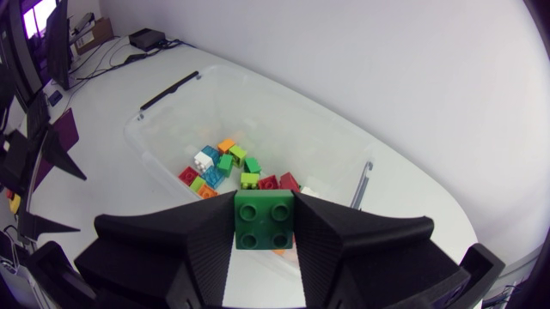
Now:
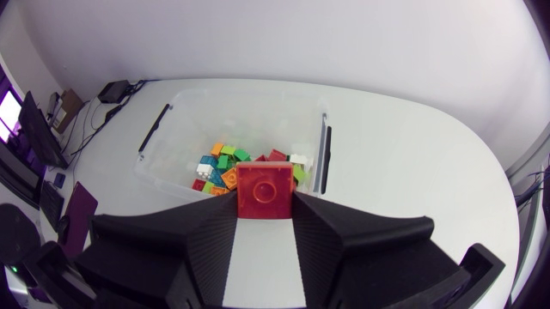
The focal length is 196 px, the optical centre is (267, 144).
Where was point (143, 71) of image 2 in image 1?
[183, 32]
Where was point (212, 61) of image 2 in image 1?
[258, 52]
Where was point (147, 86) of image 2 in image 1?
[181, 48]
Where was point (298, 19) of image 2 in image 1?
[365, 50]
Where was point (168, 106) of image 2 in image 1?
[197, 74]
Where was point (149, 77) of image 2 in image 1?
[186, 40]
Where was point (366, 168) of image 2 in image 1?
hidden
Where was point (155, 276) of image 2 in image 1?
on the gripper
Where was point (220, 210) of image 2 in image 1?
on the gripper
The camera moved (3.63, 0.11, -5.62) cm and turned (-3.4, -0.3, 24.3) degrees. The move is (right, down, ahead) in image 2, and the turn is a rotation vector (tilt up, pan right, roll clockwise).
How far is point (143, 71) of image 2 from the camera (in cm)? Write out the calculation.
Same point in image 1: (183, 32)
Lens distortion: too large to triangulate
Estimated depth ≈ 72.6 cm
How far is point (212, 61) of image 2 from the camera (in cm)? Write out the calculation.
Same point in image 1: (258, 52)
Lens distortion: too large to triangulate
Estimated depth ≈ 60.3 cm
